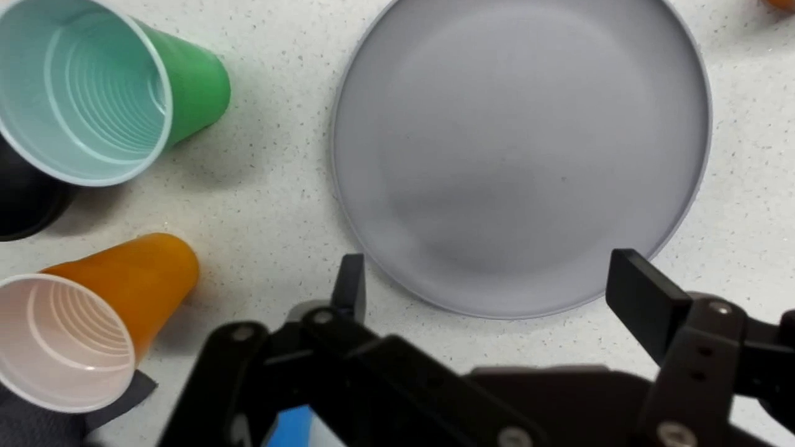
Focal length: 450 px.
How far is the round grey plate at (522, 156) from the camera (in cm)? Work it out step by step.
Real size ≈ 26.8 cm
Edge pixels: (330, 159), (707, 159)
Size in pixels = 707 - 330 = 377 px
Distance = focal length × real size / size in pixels = 450 × 26.8 / 377 = 32.0 cm
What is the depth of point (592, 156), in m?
0.333
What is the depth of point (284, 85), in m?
0.328
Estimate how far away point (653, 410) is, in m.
0.073
